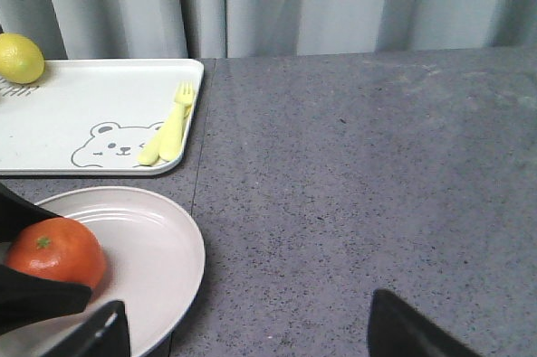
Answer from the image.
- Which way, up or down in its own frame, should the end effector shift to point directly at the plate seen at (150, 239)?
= Down.
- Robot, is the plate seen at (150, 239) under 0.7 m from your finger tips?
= Yes.
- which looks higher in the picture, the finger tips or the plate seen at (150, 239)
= The plate seen at (150, 239).
